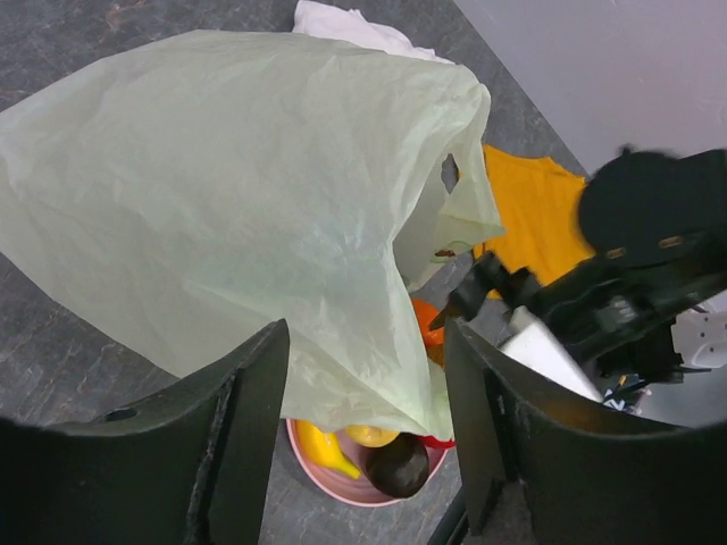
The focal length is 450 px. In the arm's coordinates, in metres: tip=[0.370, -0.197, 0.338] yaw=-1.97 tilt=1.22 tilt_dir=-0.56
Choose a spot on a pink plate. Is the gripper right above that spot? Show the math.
Pink plate: at (359, 493)
Spot straight below the gripper: (233, 386)
Error right in the picture ≈ 0.130 m
Error up in the picture ≈ -0.102 m
Picture right, in the arm's axes = (cos(yaw), sin(yaw)) = (cos(-1.97), sin(-1.97)) = (-0.389, -0.921)
Picture up, in the arm's axes = (-sin(yaw), cos(yaw)) = (0.921, -0.389)
Move = error right × picture right + error up × picture up = 0.130 × (-0.389, -0.921) + (-0.102) × (0.921, -0.389) = (-0.145, -0.080) m
Goal = tip + move = (0.370, -0.197) + (-0.145, -0.080) = (0.225, -0.277) m
Length of the move = √((-0.145)² + (-0.080)²) = 0.166 m
Lined up (within 0.02 m)? 0.166 ≥ 0.02, so no
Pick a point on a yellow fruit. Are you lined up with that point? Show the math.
Yellow fruit: at (319, 445)
Spot straight below the gripper: (233, 386)
Error right in the picture ≈ 0.080 m
Error up in the picture ≈ -0.054 m
Picture right, in the arm's axes = (cos(yaw), sin(yaw)) = (cos(-1.97), sin(-1.97)) = (-0.389, -0.921)
Picture up, in the arm's axes = (-sin(yaw), cos(yaw)) = (0.921, -0.389)
Move = error right × picture right + error up × picture up = 0.080 × (-0.389, -0.921) + (-0.054) × (0.921, -0.389) = (-0.081, -0.053) m
Goal = tip + move = (0.370, -0.197) + (-0.081, -0.053) = (0.289, -0.250) m
Length of the move = √((-0.081)² + (-0.053)²) = 0.097 m
Lined up (within 0.02 m)? 0.097 ≥ 0.02, so no
